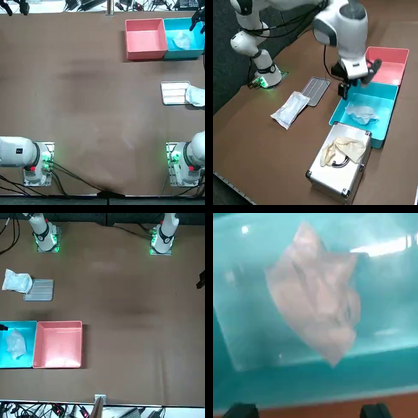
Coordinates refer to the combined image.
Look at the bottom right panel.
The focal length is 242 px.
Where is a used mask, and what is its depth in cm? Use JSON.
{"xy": [314, 302], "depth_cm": 32.2}
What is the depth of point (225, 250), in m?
0.325
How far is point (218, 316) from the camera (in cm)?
35.5
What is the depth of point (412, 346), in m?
0.335
